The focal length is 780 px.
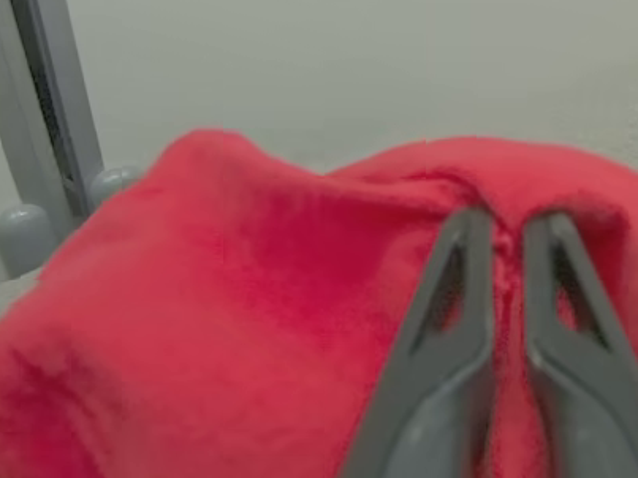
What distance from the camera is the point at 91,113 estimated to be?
63.9cm

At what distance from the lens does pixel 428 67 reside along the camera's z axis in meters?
0.784

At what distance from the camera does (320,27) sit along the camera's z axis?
27.47 inches

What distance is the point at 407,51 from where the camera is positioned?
29.82 inches

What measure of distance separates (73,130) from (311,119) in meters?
0.204

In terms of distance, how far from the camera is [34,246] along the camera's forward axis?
0.648m

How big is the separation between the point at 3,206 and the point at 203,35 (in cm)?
19.2

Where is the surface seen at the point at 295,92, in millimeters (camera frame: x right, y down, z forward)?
(-20, -132, 718)

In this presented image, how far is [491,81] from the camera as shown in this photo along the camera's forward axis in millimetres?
842

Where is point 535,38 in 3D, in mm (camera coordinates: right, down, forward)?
(241, -228, 841)

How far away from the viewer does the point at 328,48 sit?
711mm

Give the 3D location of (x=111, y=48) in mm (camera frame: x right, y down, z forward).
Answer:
(-150, -143, 620)

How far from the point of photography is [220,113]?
69.0 cm

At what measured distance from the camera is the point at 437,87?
0.804 m
